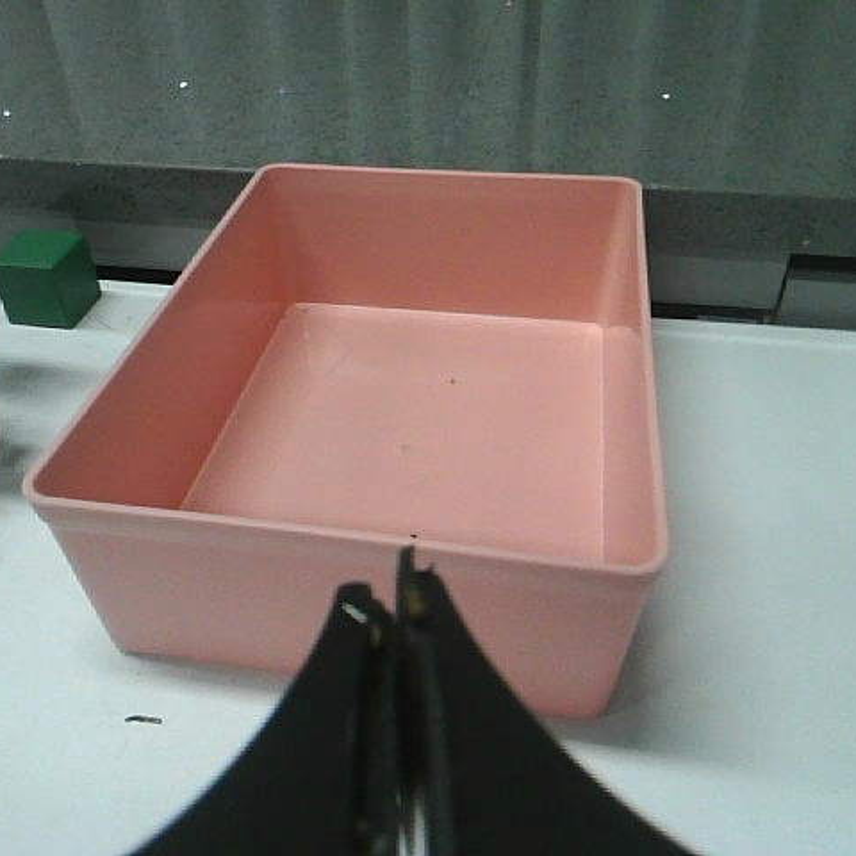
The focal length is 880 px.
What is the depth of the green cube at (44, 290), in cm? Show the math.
Actual size ≈ 6.6 cm
Edges: (44, 230), (44, 325)
Size in the image = 325 - 230 = 95 px
Distance = focal length · actual size / size in the image = 880 · 6.6 / 95 = 61.1 cm
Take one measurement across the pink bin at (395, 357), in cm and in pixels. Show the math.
Actual size ≈ 23.9 cm
Edges: (70, 426), (658, 449)
Size in the image = √((658 - 70)² + (449 - 426)²) = 588 px
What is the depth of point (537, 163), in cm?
58.0
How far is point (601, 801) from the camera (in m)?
0.07
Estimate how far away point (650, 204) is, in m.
0.55
